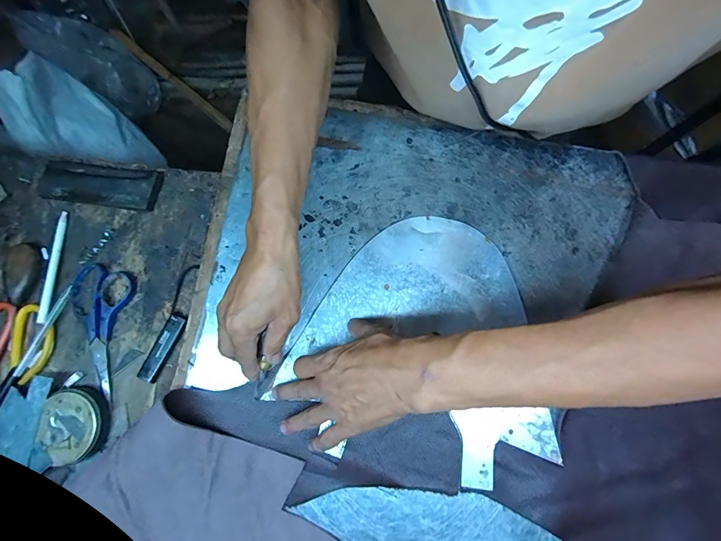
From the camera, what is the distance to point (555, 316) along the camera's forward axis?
39.8 centimetres

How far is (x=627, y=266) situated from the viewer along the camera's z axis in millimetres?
406

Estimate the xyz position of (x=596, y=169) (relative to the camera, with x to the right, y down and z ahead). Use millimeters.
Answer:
(291, -125, 440)

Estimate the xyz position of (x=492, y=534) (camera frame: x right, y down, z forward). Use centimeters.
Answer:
(13.3, 26.5, 35.8)

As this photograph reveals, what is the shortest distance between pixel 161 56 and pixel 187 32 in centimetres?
14.9

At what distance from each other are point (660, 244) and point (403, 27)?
365mm

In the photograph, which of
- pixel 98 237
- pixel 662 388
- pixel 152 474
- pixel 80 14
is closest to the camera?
pixel 662 388

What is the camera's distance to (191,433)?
357 mm

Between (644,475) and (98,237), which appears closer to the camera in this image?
(644,475)

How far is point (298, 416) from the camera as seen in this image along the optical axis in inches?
13.61

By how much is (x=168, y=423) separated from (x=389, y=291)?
0.262 metres

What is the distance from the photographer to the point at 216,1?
4.739ft

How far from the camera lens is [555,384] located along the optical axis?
22.3 cm

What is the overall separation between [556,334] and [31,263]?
0.566 metres

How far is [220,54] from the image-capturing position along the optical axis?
4.864ft

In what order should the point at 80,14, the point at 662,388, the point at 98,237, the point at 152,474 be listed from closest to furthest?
1. the point at 662,388
2. the point at 152,474
3. the point at 98,237
4. the point at 80,14

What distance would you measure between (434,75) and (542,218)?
0.223 m

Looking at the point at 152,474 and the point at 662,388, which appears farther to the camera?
the point at 152,474

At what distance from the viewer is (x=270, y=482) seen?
1.206 feet

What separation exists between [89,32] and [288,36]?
1.447 metres

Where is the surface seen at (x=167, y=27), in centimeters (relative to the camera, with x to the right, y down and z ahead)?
(-75.4, -95.2, 139.9)

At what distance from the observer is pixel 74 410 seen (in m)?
0.385
